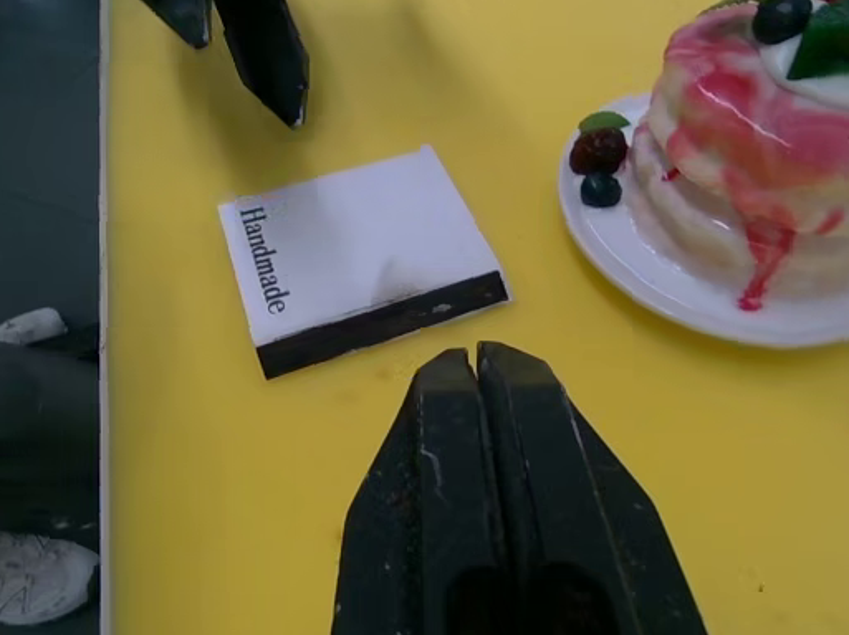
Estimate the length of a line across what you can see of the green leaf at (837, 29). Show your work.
Physical span ~ 1.8 cm
Edges: (835, 2), (842, 73)
Span in the image = sqrt((842 - 835)**2 + (73 - 2)**2) = 71 px
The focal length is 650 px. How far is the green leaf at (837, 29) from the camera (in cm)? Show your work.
Distance = focal length * physical span / span in the image = 650 * 1.8 / 71 = 16.5 cm
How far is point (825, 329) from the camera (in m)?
0.197
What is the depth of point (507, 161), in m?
0.255
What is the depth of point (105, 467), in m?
0.185
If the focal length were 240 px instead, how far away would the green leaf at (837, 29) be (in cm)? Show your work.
Distance = focal length * physical span / span in the image = 240 * 1.8 / 71 = 6.1 cm
